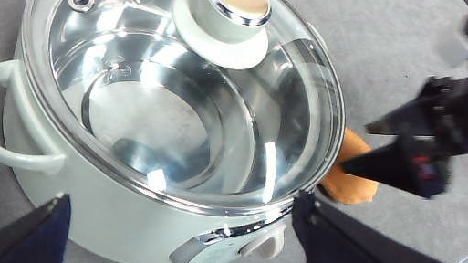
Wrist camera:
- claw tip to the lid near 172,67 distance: 29.6 centimetres
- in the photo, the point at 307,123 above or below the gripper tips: above
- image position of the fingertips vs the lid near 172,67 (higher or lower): lower
